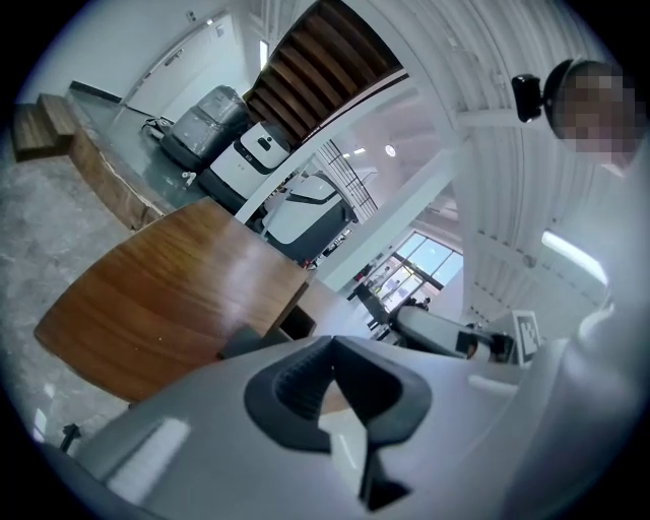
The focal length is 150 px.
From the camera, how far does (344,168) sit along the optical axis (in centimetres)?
623.9

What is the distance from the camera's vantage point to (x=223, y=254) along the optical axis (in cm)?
32.3

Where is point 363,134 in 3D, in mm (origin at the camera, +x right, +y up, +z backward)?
(1446, 5092, -5112)

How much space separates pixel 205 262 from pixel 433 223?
25.365ft

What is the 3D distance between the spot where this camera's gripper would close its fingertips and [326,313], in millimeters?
481

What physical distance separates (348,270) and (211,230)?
1.109 meters

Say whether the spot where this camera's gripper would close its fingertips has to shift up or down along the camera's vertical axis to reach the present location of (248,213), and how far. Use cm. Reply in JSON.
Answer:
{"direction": "up", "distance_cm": 41.2}

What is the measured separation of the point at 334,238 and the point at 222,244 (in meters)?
1.372

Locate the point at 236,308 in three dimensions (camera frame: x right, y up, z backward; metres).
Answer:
(-0.163, -0.087, -0.245)

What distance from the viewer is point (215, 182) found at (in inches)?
52.78

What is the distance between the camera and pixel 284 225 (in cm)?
142.3

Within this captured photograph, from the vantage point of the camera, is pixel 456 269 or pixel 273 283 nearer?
pixel 273 283

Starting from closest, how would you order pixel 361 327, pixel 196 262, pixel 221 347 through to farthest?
pixel 221 347
pixel 196 262
pixel 361 327

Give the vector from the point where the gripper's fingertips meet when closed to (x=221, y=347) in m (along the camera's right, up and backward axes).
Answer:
(-0.151, -0.066, -0.057)

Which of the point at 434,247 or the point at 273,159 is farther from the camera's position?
the point at 434,247

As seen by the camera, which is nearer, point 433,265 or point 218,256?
point 218,256

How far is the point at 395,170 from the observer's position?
19.346ft

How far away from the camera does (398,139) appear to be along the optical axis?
4.773 meters

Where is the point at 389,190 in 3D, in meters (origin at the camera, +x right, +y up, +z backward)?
(2.908, 3.263, -6.536)

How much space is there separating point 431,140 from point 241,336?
21.292ft

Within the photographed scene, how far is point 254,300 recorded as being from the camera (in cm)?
30.3

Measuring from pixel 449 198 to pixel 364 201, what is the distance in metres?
3.702

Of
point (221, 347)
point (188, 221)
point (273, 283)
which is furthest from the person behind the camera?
point (273, 283)

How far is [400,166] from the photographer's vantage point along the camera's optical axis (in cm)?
569.2

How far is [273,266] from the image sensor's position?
50.8 centimetres

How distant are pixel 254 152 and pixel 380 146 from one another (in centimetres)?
619.7

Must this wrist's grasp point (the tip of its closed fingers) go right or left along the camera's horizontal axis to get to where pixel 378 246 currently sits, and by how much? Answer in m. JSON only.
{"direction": "right", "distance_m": 0.441}
